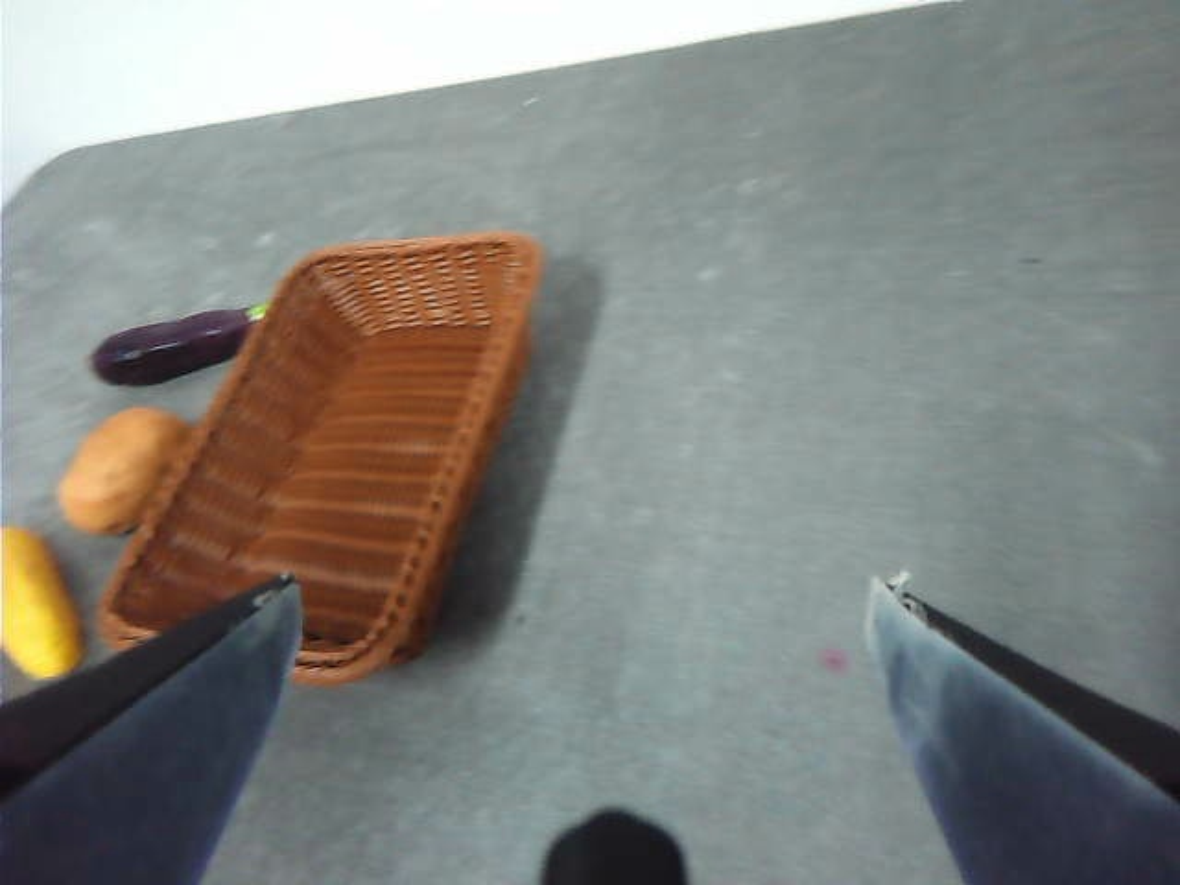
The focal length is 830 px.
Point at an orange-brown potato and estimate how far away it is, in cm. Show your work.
Location: (120, 469)
Edges: (79, 529), (160, 410)
Size in pixels = √((160 - 79)² + (529 - 410)²) = 144 px
True size ≈ 8.8 cm
Depth = focal length · true size / size in pixels = 830 · 8.8 / 144 = 50.7 cm
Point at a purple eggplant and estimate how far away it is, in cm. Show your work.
Location: (170, 343)
Edges: (167, 321), (180, 377)
Size in pixels = √((180 - 167)² + (377 - 321)²) = 57 px
True size ≈ 4.1 cm
Depth = focal length · true size / size in pixels = 830 · 4.1 / 57 = 59.7 cm
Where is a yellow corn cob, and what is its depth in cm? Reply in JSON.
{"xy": [37, 603], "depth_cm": 49.7}
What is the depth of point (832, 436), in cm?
43.6
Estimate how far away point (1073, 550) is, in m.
0.369
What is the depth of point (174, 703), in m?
0.092
